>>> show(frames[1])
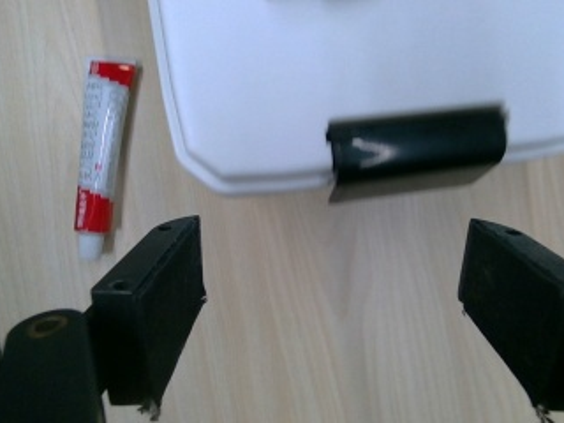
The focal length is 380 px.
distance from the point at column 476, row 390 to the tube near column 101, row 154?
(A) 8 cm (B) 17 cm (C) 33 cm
C
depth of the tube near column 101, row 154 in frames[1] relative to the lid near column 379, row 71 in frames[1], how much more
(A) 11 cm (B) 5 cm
A
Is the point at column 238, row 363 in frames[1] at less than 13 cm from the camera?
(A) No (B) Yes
A
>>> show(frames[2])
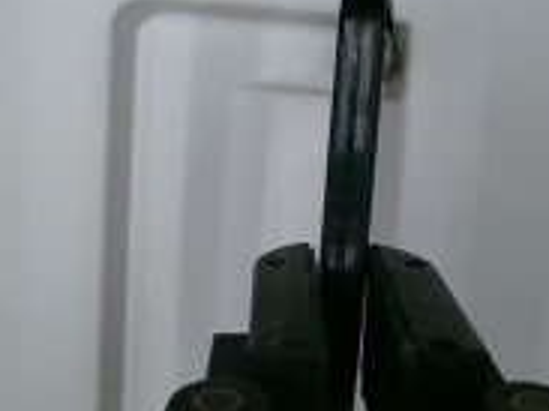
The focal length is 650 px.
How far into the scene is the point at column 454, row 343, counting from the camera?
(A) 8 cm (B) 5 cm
A
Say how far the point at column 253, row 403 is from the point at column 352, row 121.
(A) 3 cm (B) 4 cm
B
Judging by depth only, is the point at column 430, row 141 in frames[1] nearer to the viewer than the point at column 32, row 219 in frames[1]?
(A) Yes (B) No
A
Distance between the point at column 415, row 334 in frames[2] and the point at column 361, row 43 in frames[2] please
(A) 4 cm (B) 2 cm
A
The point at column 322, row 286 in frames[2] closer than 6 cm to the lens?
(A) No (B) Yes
A
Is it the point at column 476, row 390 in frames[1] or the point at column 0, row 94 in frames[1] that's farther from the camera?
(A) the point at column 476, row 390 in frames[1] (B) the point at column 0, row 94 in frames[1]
A
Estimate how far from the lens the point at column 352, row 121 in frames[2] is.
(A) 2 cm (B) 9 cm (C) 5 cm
B
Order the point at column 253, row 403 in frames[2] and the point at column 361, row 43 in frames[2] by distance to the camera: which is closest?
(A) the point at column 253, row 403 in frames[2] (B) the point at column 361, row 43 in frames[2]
A
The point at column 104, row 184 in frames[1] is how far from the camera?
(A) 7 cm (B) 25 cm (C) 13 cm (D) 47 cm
B
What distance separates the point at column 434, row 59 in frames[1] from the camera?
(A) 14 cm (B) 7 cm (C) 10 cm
A
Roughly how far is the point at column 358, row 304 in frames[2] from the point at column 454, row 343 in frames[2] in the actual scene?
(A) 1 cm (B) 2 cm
B
